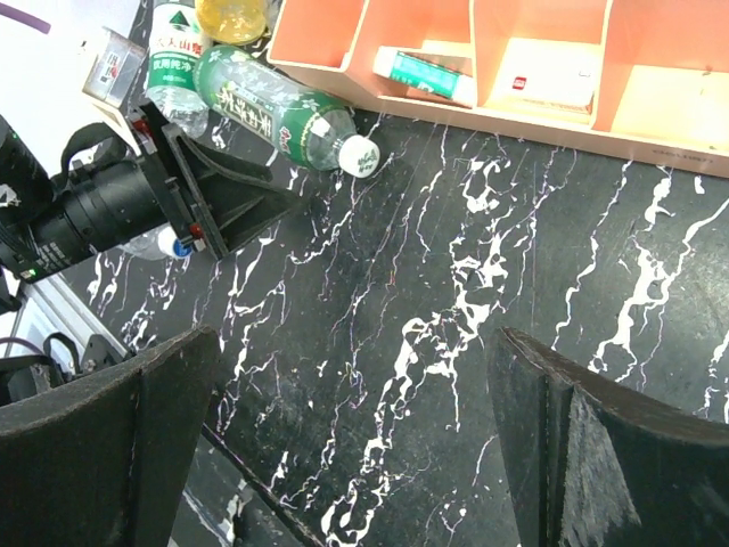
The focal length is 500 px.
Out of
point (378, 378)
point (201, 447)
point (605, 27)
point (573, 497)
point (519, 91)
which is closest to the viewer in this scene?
point (573, 497)

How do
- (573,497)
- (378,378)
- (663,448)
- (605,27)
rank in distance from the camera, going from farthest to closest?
(378,378) > (605,27) > (573,497) > (663,448)

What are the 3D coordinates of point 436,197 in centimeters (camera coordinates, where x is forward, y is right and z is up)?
(39.3, 5.8, 6.0)

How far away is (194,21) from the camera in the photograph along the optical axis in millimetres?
515

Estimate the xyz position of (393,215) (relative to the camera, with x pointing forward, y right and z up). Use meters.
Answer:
(0.414, 0.025, 0.048)

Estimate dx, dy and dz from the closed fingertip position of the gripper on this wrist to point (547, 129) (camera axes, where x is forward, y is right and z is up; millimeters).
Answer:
(170, 124, 113)

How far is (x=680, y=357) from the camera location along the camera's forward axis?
29.0 cm

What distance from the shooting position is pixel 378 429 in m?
0.401

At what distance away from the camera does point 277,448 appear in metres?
0.459

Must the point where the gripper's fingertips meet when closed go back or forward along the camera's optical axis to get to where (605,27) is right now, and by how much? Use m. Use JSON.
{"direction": "forward", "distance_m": 0.106}

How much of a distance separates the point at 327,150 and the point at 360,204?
0.054 m

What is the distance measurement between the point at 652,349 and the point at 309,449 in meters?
0.289

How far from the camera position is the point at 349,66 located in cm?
34.6

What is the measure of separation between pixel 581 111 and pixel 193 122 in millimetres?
410

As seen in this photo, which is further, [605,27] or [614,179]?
[614,179]

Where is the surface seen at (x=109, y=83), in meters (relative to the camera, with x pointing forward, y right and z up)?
(0.323, -0.165, 0.123)

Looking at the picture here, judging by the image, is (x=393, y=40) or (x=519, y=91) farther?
(x=393, y=40)

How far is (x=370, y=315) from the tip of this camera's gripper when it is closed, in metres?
0.268

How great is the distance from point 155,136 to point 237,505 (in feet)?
1.154

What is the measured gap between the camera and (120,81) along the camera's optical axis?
0.328 meters

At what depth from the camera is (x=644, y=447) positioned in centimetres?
6.4

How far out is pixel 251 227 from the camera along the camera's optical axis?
395mm

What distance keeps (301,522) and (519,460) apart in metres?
0.377

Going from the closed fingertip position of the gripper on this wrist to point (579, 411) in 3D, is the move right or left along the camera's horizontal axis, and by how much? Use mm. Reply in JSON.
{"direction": "right", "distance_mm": 42}

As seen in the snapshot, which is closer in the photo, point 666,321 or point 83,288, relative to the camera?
point 666,321

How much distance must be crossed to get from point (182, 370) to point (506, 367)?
3.24 inches

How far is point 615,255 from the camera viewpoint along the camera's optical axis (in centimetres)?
31.6
